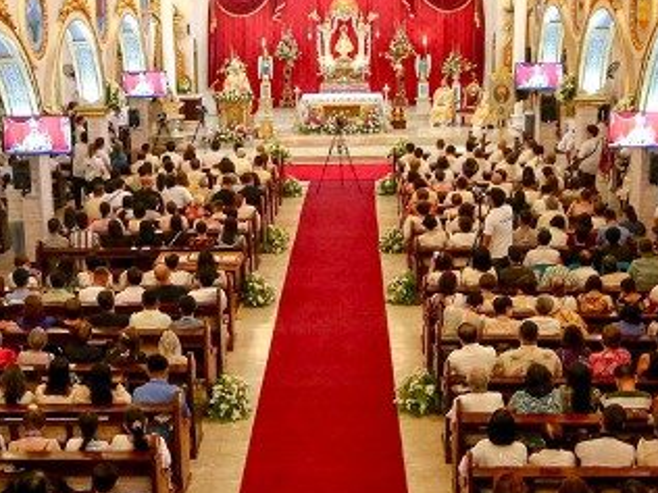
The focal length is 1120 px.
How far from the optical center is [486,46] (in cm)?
3246

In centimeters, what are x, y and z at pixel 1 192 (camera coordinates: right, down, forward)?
(-556, -92, 1889)

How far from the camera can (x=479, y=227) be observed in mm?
14357

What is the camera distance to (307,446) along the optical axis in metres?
10.0

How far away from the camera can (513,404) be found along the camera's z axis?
863 cm

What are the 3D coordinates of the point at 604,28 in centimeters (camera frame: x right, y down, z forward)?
(519, -412, 2108)

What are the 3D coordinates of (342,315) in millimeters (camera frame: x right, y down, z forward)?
(168, 854, 13977)

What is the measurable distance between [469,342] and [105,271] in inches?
183

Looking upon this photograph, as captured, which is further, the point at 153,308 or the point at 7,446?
the point at 153,308

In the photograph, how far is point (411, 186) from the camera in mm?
17865

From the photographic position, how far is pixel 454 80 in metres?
32.3

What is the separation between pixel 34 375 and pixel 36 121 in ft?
20.1

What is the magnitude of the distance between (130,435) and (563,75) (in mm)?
16792

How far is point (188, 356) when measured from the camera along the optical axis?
10129 mm

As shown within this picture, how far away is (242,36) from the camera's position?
3325 cm

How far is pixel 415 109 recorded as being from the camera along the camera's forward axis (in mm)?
33031

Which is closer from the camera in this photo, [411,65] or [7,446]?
[7,446]

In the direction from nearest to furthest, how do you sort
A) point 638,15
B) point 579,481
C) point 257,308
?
point 579,481, point 257,308, point 638,15

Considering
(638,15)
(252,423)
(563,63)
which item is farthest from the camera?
(563,63)

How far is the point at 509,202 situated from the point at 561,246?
1.77 m

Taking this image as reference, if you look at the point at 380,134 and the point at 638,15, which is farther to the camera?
the point at 380,134

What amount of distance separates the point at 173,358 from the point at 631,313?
14.3 feet

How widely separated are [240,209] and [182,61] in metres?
15.7
